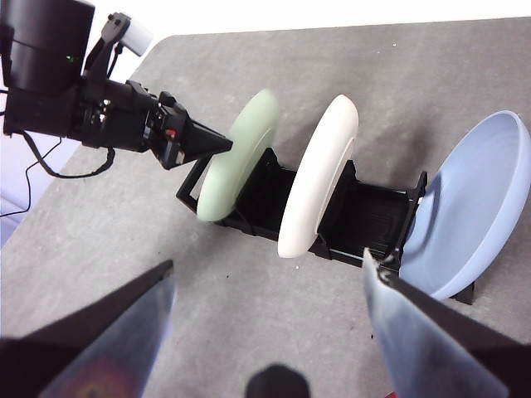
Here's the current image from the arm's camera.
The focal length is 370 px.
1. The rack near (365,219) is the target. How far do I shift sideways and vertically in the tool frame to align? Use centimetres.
right by 12.3 cm / down by 13.1 cm
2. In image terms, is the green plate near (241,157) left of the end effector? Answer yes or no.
yes
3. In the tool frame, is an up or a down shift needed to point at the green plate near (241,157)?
down
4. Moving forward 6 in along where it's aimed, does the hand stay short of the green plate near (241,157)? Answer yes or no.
yes
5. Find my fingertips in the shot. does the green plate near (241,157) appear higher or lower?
higher
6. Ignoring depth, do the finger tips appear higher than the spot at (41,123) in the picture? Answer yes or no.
no
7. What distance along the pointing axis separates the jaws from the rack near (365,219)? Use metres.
0.331 m
